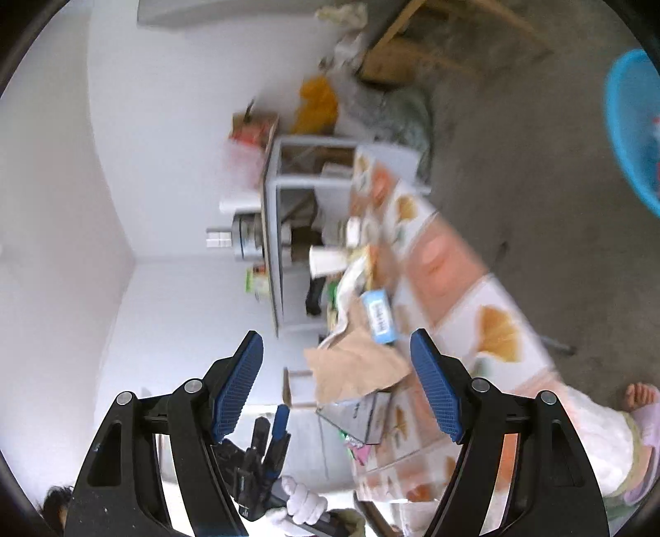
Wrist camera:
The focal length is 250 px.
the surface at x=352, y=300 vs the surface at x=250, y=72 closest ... surface at x=352, y=300
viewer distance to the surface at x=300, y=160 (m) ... 1.77
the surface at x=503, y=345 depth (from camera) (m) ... 0.15
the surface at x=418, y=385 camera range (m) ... 0.23
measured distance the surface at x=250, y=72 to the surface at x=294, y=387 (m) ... 2.48
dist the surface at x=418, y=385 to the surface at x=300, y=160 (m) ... 1.84
